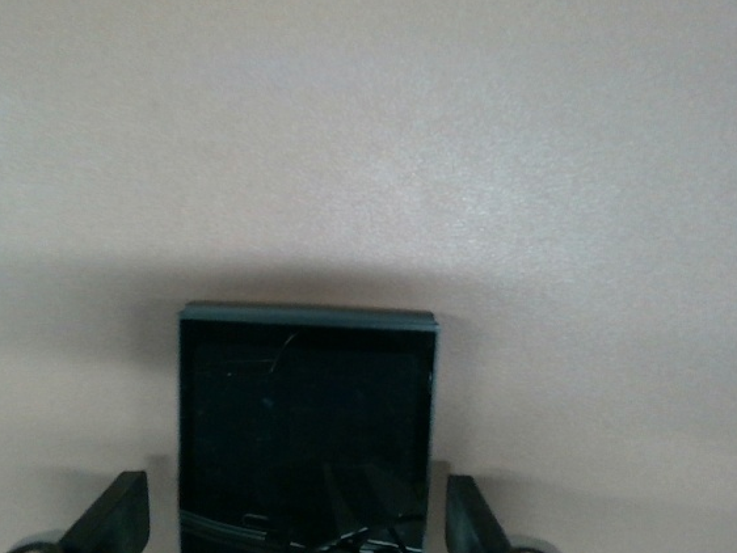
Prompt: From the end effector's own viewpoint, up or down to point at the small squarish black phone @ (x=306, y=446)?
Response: up

